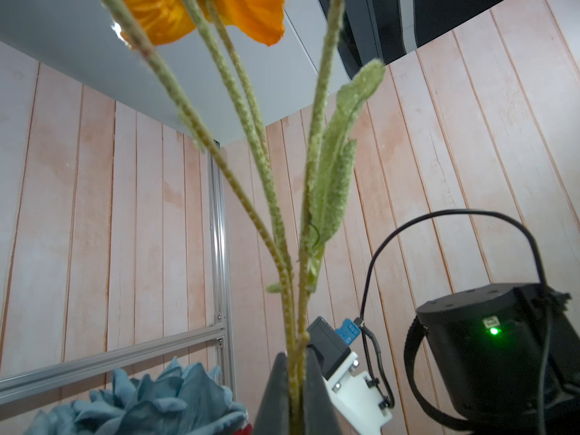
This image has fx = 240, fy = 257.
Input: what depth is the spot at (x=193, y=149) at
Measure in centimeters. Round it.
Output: 79 cm.
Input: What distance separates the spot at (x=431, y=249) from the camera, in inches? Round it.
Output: 20 in.
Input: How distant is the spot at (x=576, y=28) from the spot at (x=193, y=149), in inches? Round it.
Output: 36 in.
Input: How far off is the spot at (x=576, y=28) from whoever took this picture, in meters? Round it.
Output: 0.45 m.
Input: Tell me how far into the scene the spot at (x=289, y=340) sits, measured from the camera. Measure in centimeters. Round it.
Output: 8 cm.
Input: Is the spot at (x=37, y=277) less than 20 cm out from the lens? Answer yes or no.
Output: No.
